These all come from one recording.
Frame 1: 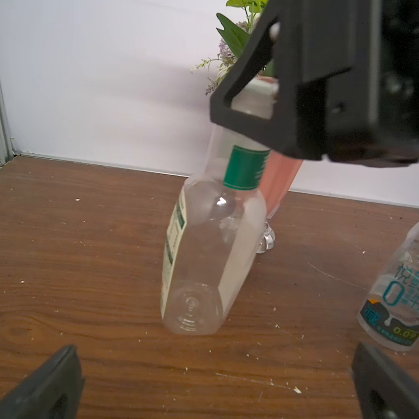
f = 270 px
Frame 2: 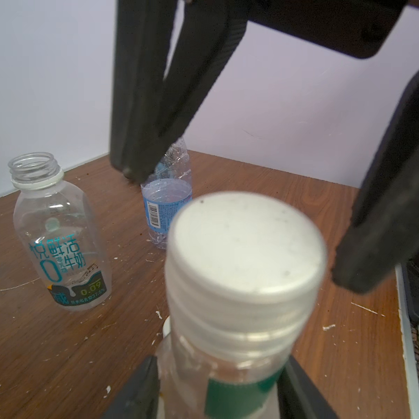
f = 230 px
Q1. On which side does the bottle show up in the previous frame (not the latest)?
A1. right

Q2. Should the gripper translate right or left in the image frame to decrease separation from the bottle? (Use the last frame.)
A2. left

